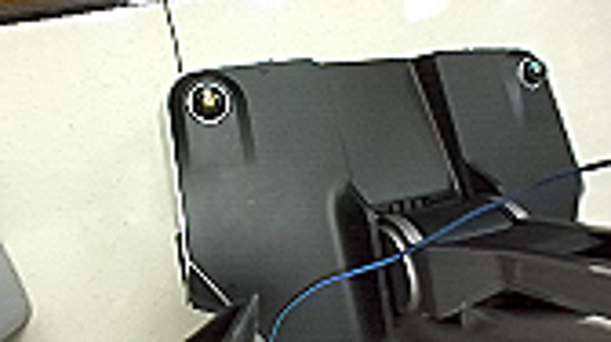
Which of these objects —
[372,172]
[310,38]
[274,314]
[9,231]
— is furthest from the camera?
[310,38]

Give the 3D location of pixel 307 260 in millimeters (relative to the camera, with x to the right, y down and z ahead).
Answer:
(2, 110, 409)

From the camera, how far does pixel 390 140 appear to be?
0.52 metres

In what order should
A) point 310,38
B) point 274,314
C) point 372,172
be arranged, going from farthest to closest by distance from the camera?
1. point 310,38
2. point 372,172
3. point 274,314

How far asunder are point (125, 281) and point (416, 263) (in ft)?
1.88

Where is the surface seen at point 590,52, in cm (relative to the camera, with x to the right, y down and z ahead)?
(94.7, -39.3, 109.2)

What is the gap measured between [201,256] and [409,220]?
0.815ft

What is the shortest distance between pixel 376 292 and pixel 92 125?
2.046 ft

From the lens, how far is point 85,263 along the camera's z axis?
0.64 metres

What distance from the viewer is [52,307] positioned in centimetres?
62.1

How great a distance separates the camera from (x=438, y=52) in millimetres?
543

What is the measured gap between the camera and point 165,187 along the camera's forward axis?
2.228 feet

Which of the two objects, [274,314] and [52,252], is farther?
[52,252]

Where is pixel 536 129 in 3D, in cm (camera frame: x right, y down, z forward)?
(40.1, -7.3, 57.2)

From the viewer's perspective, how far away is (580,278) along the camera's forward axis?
0.24m

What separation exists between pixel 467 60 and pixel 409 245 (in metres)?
0.37

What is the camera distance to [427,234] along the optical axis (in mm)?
362

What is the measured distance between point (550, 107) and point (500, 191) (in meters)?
0.24

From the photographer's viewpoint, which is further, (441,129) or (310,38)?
(310,38)

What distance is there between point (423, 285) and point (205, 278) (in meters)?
0.23

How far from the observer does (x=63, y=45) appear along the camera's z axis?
26.01 inches

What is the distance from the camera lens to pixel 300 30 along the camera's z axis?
0.79m

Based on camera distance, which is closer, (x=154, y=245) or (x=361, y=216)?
(x=361, y=216)
